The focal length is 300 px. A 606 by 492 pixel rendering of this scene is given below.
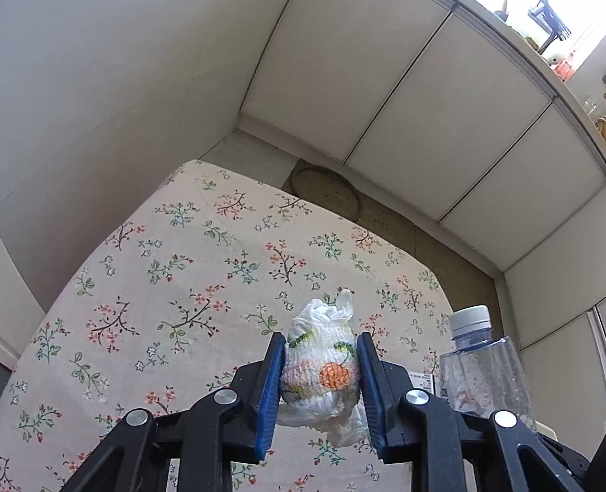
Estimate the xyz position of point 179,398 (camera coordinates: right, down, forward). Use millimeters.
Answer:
(-113, 134, 223)

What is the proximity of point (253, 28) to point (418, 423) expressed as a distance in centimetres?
82.8

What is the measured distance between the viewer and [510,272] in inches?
39.34

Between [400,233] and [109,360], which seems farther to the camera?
[400,233]

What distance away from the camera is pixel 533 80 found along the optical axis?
556 millimetres

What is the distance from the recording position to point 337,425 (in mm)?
93

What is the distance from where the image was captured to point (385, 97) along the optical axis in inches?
30.09

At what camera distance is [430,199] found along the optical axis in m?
0.949

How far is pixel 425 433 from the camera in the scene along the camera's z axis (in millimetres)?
57

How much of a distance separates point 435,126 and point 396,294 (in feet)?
2.049

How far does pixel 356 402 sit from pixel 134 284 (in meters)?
0.263

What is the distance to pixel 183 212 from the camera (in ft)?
1.156

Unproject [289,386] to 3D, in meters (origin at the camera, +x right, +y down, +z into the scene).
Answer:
(-0.005, 0.049, 0.094)

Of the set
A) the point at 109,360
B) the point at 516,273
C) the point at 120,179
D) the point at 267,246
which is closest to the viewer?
the point at 109,360

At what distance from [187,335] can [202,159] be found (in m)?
0.705

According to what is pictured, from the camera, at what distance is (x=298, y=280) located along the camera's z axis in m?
0.349

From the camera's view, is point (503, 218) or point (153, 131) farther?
point (503, 218)

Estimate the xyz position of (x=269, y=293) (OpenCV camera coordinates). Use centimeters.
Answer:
(-3.7, 5.2, 32.6)

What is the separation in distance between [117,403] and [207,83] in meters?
0.658

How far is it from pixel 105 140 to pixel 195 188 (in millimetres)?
191

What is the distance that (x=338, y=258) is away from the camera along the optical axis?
0.397 m

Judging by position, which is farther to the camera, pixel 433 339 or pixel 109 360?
pixel 433 339

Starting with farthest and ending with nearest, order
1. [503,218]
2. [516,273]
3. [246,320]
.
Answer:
[516,273] → [503,218] → [246,320]
